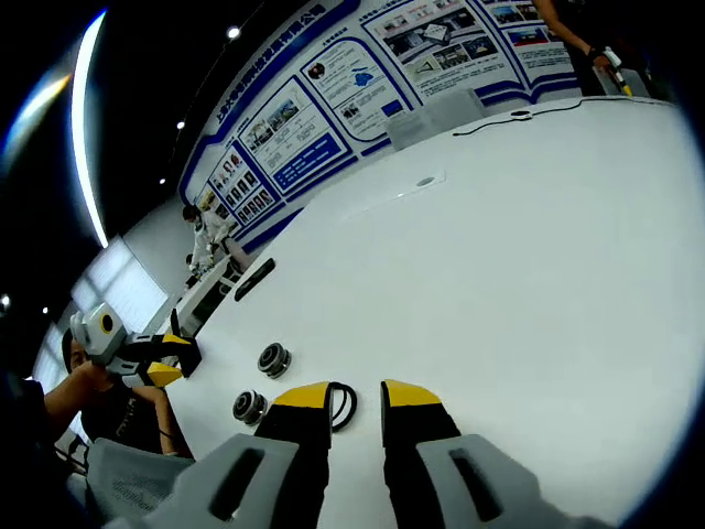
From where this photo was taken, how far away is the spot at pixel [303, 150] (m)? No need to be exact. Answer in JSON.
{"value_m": 2.2}

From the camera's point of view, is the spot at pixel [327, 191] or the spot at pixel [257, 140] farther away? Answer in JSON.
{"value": "spot at pixel [257, 140]"}

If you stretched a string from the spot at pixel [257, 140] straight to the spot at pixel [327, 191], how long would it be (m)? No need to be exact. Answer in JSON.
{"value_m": 2.0}

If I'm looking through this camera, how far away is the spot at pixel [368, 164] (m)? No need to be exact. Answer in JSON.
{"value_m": 2.2}

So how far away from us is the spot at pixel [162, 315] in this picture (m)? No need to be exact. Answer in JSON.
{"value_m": 2.8}

